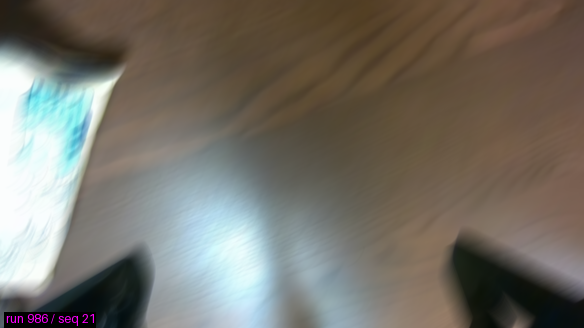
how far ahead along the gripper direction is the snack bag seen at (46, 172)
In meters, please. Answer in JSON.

{"estimate_m": 0.118}

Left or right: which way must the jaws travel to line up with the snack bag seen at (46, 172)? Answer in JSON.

{"estimate": "left"}

